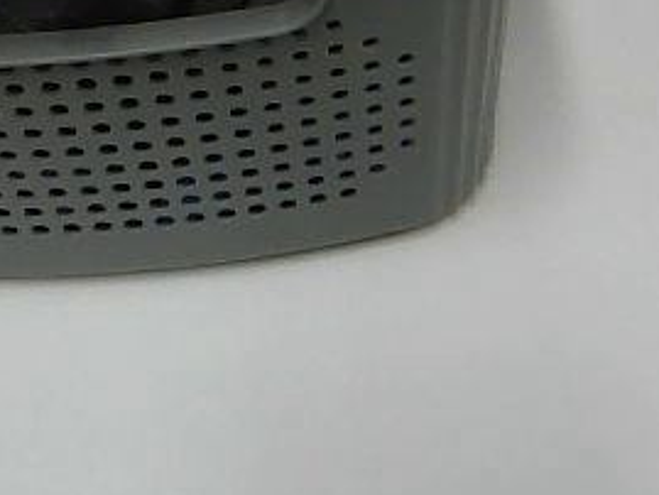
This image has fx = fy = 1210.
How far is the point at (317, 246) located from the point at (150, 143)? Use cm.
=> 8.6
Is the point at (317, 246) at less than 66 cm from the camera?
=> yes
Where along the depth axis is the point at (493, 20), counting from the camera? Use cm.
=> 36.9
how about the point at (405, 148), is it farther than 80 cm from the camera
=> no
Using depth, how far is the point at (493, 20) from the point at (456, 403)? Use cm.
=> 12.6
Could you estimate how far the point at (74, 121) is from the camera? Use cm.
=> 36.0
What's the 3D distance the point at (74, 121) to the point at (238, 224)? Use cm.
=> 7.6
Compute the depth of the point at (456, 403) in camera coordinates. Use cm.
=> 40.3
